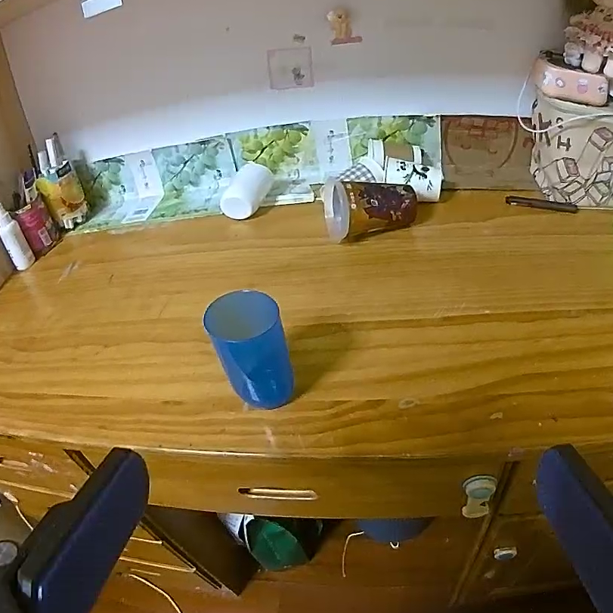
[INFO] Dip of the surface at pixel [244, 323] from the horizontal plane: 2 deg
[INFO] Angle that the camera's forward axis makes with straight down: 50 deg
